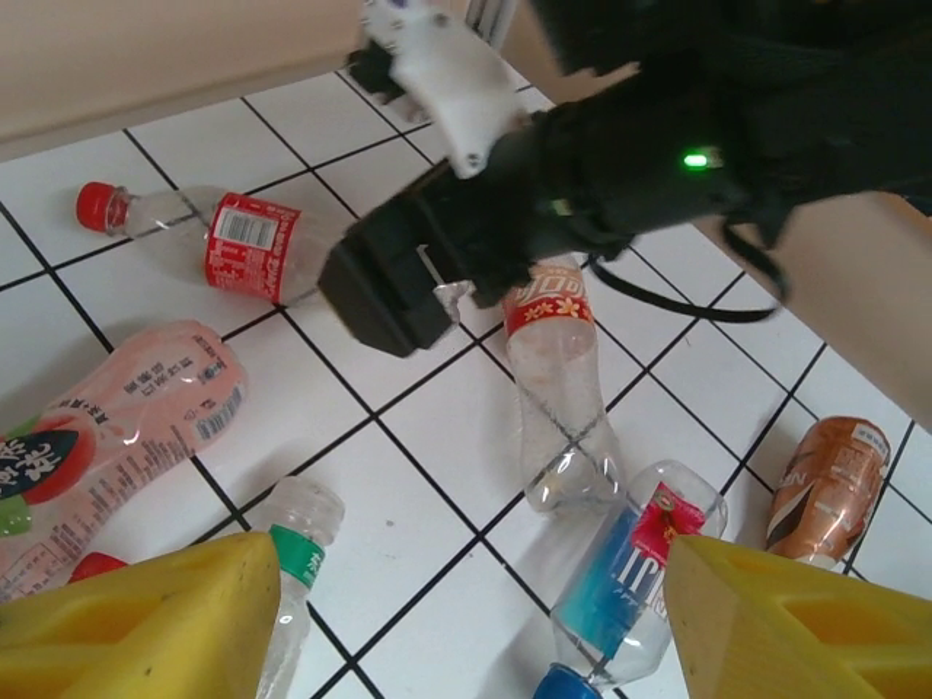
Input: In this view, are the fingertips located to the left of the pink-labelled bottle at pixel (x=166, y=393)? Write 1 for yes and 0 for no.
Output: 0
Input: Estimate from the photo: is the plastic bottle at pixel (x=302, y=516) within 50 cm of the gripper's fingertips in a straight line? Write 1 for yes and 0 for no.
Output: 1
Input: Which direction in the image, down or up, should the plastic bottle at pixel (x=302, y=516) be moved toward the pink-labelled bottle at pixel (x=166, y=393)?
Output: Up.
